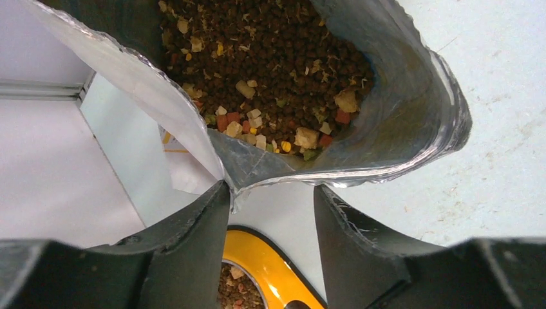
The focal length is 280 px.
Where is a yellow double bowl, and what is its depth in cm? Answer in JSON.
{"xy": [251, 252], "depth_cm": 41.6}
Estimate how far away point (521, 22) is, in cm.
25.0
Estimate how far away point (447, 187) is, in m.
0.299
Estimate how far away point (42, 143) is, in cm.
56.8
